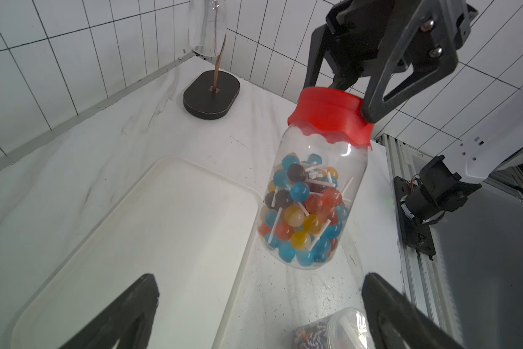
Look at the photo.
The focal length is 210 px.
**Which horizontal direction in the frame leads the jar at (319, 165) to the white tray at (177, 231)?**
left

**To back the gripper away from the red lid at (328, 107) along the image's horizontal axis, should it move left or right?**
left

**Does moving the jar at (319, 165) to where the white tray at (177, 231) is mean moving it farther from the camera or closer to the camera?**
farther

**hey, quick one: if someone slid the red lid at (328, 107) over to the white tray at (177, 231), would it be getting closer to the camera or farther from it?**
farther

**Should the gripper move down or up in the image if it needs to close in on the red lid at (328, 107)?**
up

